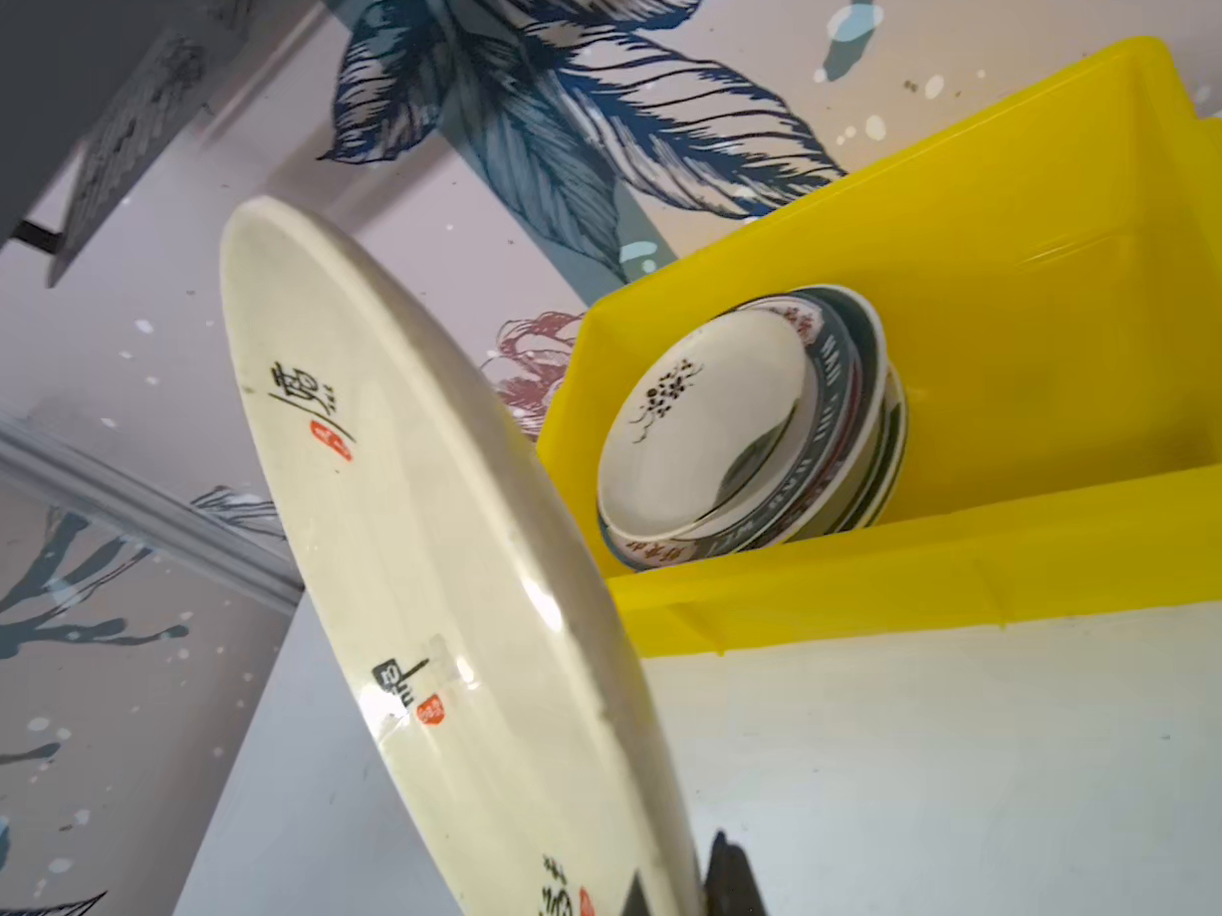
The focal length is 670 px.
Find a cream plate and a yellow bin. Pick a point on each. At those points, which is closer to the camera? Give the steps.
Cream plate: at (487, 661), depth ≈ 15.6 cm
Yellow bin: at (1065, 254), depth ≈ 39.4 cm
Depths: 15.6 < 39.4
Answer: cream plate
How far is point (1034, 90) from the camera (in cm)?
34.0
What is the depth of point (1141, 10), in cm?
37.8
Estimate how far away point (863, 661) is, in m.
0.34
